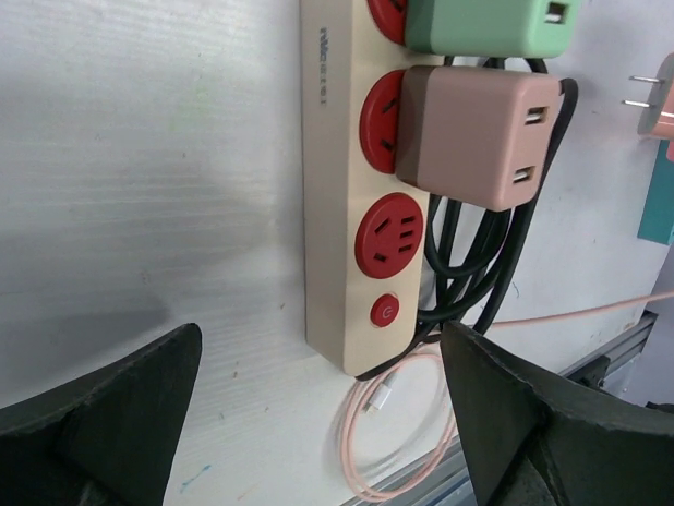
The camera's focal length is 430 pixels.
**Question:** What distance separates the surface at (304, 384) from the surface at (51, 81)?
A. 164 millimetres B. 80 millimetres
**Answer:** A

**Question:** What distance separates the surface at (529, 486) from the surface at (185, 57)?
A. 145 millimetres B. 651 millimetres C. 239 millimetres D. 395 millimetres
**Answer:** A

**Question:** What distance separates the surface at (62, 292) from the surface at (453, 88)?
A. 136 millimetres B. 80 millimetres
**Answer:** A

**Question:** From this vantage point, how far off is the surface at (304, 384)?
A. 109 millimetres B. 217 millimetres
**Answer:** B

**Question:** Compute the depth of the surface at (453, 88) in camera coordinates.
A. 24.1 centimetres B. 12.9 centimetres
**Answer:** B

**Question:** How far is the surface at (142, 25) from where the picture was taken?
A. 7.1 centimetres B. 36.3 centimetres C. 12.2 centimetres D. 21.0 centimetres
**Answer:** C

